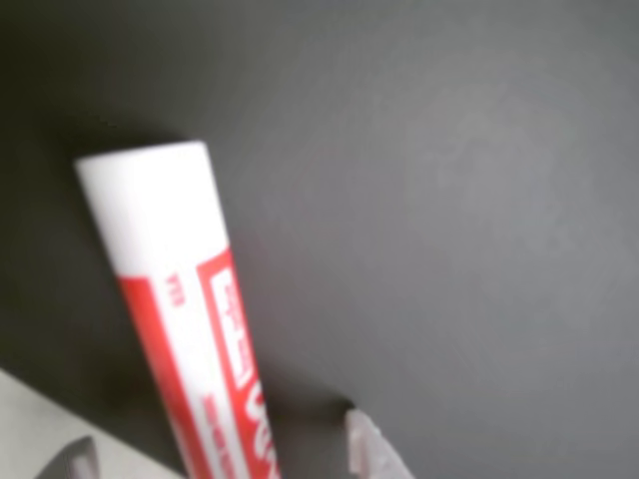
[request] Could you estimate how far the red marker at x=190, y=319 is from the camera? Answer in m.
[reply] About 0.054 m.
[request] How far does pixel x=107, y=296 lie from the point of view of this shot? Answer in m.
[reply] I'd say 0.068 m.
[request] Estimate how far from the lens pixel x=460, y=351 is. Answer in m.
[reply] The camera is 0.073 m from pixel x=460, y=351.
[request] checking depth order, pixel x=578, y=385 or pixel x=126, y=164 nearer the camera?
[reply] Pixel x=126, y=164 is closer to the camera.
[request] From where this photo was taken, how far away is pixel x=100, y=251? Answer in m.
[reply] Roughly 0.065 m from the viewpoint.
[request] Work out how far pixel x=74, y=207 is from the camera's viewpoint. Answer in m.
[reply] Around 0.062 m.
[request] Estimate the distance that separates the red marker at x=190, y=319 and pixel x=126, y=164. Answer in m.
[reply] Around 0.024 m.
